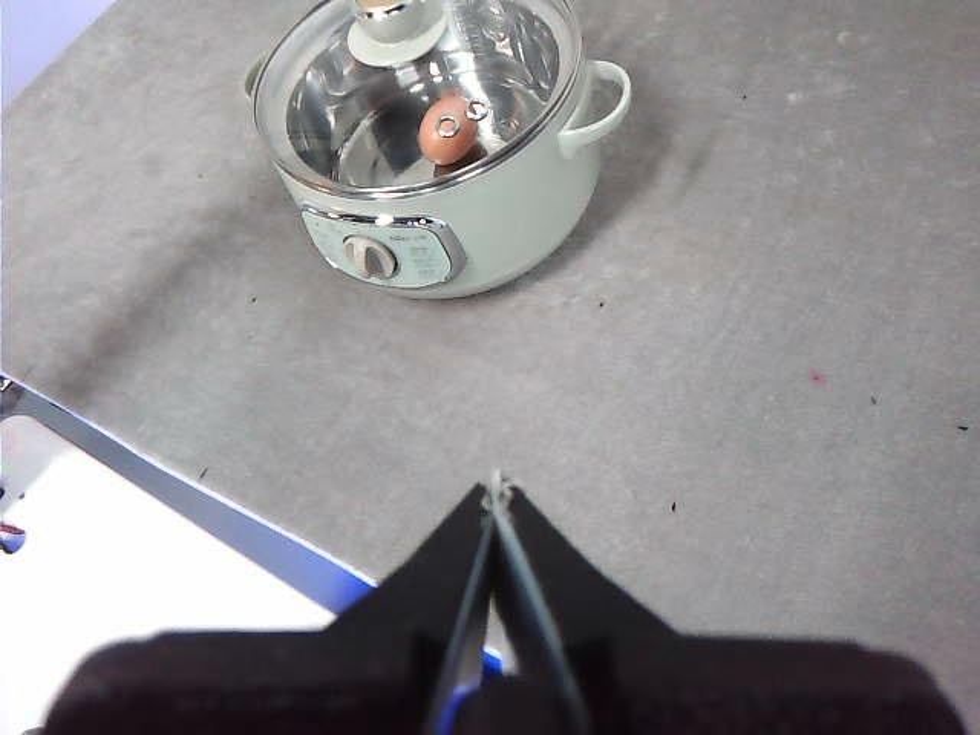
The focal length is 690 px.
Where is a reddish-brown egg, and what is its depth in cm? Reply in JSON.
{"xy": [447, 137], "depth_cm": 52.4}
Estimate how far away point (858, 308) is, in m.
0.480
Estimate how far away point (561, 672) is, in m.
0.077
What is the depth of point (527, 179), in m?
0.454
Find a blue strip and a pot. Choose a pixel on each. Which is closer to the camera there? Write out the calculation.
Blue strip: pixel (170, 467), depth ≈ 52.6 cm
Pot: pixel (461, 230), depth ≈ 45.8 cm
Compare the depths: 45.8 < 52.6
Closer to the camera: pot
